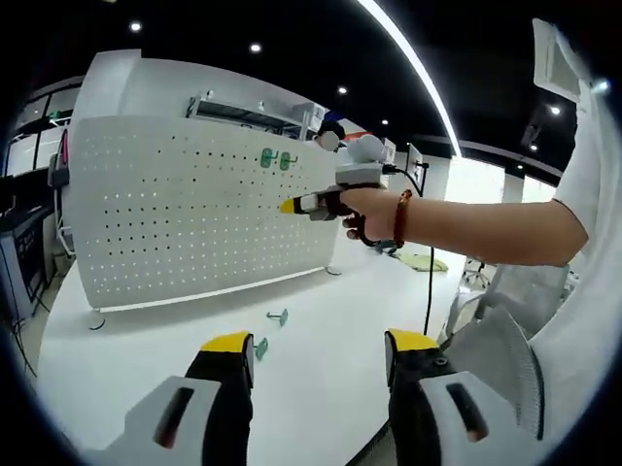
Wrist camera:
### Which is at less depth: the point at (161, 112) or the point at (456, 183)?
the point at (161, 112)

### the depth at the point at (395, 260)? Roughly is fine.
0.9 meters

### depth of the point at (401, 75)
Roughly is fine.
2.2 meters

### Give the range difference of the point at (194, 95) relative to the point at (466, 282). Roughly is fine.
-0.8 meters

